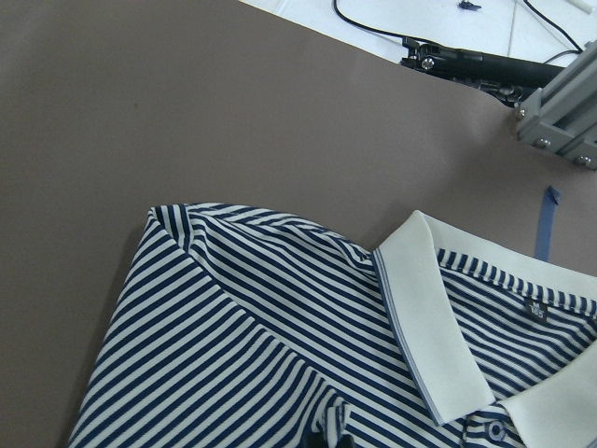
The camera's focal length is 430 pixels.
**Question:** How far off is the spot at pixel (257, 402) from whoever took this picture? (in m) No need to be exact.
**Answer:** 0.20 metres

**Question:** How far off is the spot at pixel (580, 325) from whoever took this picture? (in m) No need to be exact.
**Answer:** 0.26 metres

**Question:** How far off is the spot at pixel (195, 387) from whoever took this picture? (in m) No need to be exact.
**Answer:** 0.20 metres

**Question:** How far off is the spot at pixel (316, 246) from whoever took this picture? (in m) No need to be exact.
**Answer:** 0.25 metres

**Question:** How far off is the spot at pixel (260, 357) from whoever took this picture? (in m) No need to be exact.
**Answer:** 0.21 metres

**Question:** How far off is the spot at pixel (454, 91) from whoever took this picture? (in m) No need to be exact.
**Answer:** 0.32 metres

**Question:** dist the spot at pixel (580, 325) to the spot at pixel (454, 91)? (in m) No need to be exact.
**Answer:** 0.18 metres

